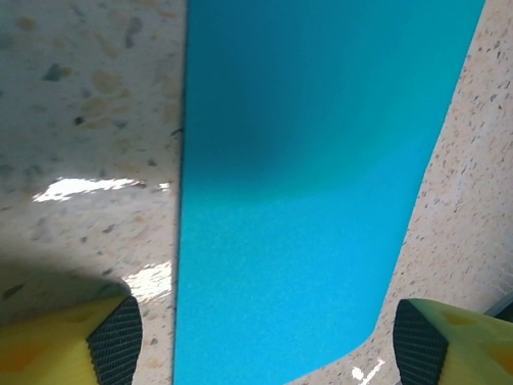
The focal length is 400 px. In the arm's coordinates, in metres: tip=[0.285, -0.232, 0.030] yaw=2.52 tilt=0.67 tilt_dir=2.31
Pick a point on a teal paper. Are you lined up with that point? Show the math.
Teal paper: at (329, 34)
Going straight down, the gripper lands at: (221, 266)
Gap right in the image ≈ 0.032 m
Gap up in the image ≈ 0.055 m
Image right, in the arm's axes = (cos(yaw), sin(yaw)) = (cos(2.52), sin(2.52)) = (-0.813, 0.582)
Image up, in the arm's axes = (-sin(yaw), cos(yaw)) = (-0.582, -0.813)
Move = gap right * image right + gap up * image up = 0.032 * (-0.813, 0.582) + 0.055 * (-0.582, -0.813) = (-0.058, -0.026) m
Goal = tip + move = (0.285, -0.232) + (-0.058, -0.026) = (0.227, -0.258) m
Distance to move = sqrt((-0.058)^2 + (-0.026)^2) = 0.064 m
Lined up (within 0.02 m)? 0.064 >= 0.02, so no
